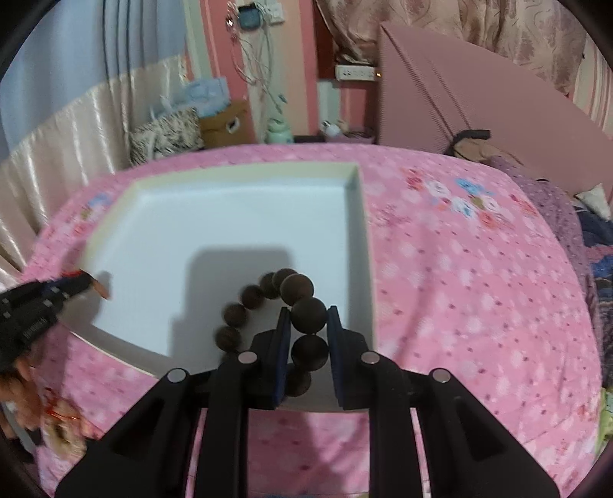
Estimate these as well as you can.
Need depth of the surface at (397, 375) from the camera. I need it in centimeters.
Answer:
6.4 centimetres
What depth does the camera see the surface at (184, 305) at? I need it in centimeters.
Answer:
18.6 centimetres
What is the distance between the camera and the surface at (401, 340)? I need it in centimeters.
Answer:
15.4 centimetres
